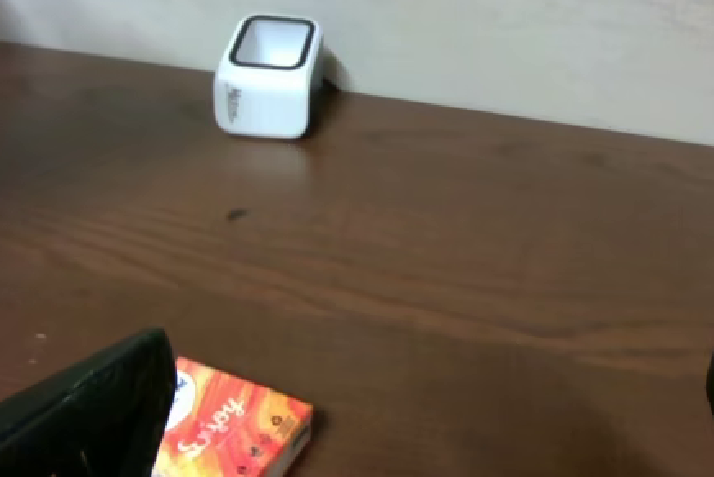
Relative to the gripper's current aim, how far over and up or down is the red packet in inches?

3.3 left and 4.5 down

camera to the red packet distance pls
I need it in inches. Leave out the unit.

8.8

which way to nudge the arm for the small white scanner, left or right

left

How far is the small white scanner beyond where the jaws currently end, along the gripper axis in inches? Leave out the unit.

16.2

